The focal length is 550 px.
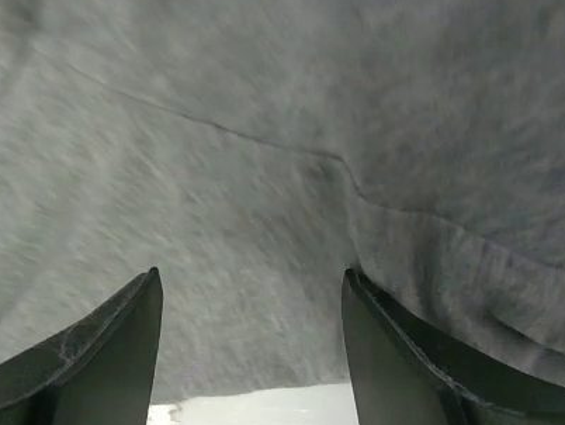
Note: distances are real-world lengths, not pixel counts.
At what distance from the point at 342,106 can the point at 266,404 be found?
10.5cm

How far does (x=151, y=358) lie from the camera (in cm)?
13.2

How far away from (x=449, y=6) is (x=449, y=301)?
0.233ft

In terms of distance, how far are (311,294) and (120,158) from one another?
75 millimetres

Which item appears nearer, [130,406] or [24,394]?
[24,394]

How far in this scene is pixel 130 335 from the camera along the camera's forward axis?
0.110m

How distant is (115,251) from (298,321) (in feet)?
0.225

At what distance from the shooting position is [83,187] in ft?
0.610

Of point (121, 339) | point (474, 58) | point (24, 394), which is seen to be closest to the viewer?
point (24, 394)

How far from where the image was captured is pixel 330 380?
0.171 metres

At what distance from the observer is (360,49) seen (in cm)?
13.6

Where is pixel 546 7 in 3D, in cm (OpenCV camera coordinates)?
(5.6, -4.4, 11.9)

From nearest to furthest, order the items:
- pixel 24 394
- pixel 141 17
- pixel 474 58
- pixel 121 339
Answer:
pixel 24 394 → pixel 121 339 → pixel 474 58 → pixel 141 17

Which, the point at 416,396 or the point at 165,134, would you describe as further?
the point at 165,134

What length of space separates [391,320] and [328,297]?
0.170 ft

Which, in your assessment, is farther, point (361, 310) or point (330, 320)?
point (330, 320)

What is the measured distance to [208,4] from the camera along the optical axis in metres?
0.148

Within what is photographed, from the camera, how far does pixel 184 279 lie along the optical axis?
17.8 centimetres

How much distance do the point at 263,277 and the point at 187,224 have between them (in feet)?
0.097

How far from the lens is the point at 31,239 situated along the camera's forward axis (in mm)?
204

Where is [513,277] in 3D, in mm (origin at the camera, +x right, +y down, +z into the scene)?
(55, 16, 134)

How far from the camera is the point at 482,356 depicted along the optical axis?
91 millimetres

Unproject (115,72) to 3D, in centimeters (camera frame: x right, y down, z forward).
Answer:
(-5.2, -4.3, 16.8)
